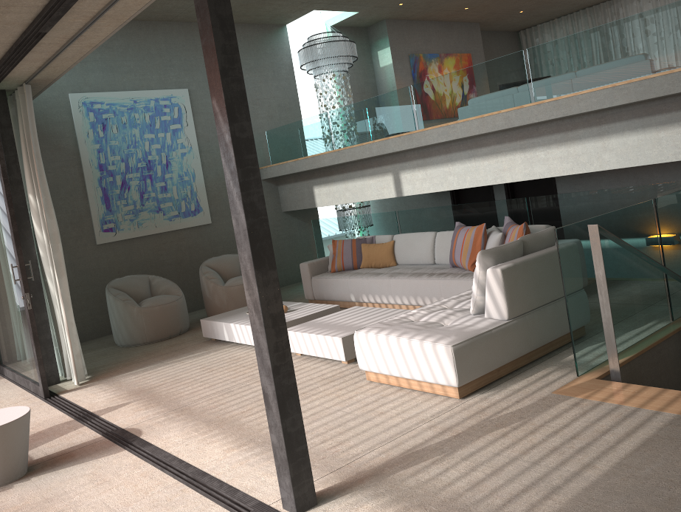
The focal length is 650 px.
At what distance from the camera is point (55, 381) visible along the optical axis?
21.8 ft

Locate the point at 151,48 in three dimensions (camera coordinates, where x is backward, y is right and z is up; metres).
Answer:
(-9.37, -2.76, 3.02)

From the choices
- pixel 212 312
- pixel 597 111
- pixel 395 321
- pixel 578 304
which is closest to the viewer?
pixel 578 304

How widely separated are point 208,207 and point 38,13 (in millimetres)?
5646

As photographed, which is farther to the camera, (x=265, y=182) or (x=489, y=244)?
(x=265, y=182)

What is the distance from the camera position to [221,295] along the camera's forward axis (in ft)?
27.8

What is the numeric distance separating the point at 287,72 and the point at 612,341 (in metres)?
8.02

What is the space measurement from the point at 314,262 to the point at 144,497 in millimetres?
4893

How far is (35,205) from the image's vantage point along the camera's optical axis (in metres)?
6.44

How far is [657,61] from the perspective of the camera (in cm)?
552

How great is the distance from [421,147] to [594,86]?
240cm

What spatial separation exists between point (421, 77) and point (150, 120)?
17.1 feet

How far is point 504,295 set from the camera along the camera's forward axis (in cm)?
450

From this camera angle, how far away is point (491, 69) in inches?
270

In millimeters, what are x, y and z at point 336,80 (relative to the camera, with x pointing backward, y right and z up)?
(-11107, -78, 3039)

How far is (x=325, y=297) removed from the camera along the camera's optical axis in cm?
813

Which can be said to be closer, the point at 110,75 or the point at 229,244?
the point at 110,75

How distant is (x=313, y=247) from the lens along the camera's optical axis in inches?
437

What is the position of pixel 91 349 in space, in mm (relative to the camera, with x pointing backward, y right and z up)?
(-8194, -3059, -1136)

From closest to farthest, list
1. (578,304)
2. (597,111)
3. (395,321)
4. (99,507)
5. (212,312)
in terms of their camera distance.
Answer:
(99,507) < (578,304) < (395,321) < (597,111) < (212,312)

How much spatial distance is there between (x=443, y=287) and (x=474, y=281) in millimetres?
1813

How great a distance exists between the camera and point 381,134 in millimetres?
8391

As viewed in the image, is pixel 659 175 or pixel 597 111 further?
pixel 659 175
